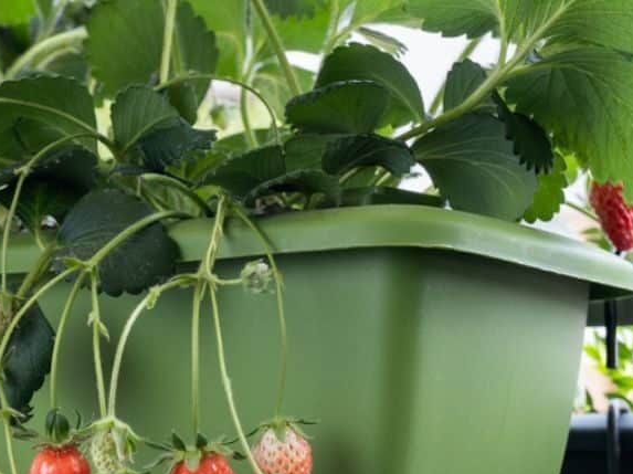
### How wide is the green leaf located at [477, 167] from the gripper's point of view? Roughly is fine.
The green leaf located at [477, 167]: about 0.04 meters.

### Tell me the distance from the viewpoint to the green leaf located at [477, 167]. Roughly is fine.
About 0.67 meters from the camera.

### Estimate depth: the strawberry stem located at [60, 340]. Roughly is fine.
Estimated at 0.65 meters.

